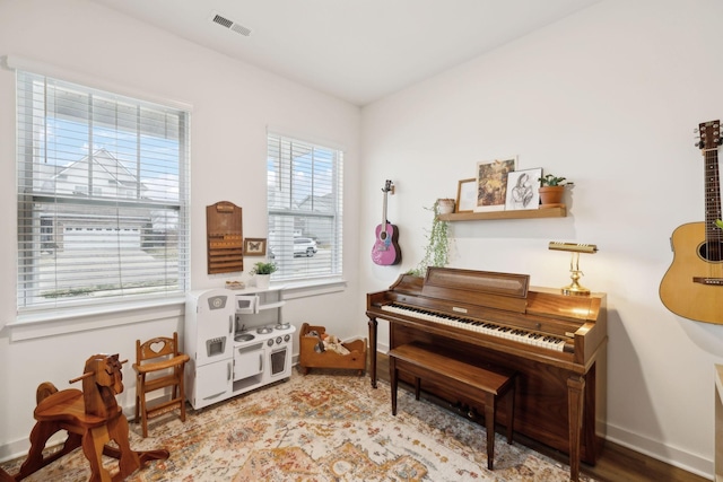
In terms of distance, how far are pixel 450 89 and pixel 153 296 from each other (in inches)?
120

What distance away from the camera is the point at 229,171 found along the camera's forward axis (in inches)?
108

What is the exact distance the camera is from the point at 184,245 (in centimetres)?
255

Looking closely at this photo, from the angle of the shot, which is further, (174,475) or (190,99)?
(190,99)

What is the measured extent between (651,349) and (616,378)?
0.28m

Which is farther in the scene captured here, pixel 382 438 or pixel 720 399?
pixel 382 438

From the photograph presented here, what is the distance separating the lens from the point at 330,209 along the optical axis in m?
3.57

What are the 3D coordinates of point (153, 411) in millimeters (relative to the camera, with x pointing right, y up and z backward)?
(-1382, -1131, -2084)

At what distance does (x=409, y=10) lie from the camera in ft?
7.09

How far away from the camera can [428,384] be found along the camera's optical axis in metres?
2.53

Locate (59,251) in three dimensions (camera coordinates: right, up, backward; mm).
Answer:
(-1964, -66, -2043)

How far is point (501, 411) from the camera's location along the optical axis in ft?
7.04

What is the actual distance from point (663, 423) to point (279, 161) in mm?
3444

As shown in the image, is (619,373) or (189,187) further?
(189,187)

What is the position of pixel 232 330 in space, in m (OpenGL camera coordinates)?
(-1.00, -0.69, -2.43)

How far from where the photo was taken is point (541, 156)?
2340 millimetres

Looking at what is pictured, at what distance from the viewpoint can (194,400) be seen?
228 centimetres

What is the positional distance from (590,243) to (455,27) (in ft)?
5.97

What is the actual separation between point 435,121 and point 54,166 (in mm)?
2931

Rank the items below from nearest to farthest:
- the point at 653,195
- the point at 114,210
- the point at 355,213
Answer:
1. the point at 653,195
2. the point at 114,210
3. the point at 355,213

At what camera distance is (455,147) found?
9.36 ft

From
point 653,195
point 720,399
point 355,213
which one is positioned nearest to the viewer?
point 720,399

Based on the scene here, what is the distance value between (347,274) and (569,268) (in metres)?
2.22
